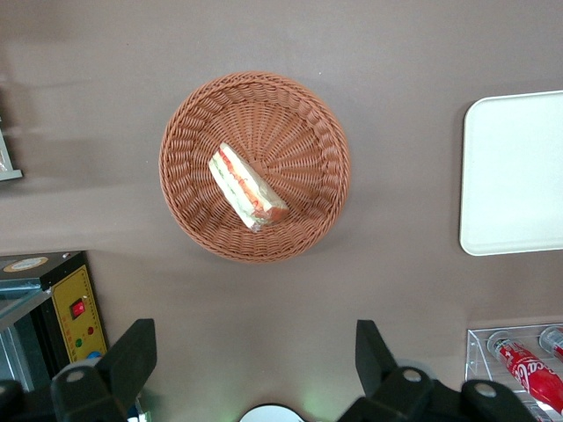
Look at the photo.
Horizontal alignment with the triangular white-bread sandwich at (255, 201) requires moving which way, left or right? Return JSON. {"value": "left"}
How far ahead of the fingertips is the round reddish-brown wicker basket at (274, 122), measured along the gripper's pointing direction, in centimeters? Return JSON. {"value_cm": 41.2}
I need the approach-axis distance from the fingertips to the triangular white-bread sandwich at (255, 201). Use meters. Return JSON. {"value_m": 0.318}
